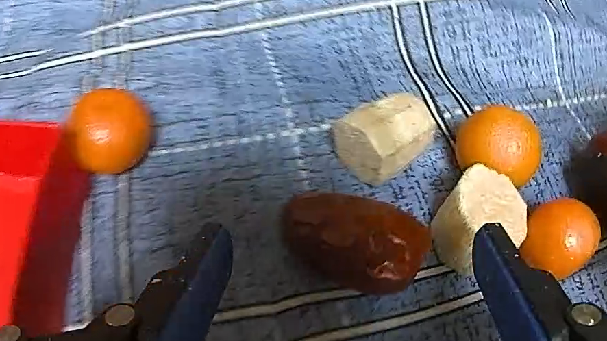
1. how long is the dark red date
About 1.9 in.
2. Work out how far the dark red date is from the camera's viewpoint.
About 4.8 in.
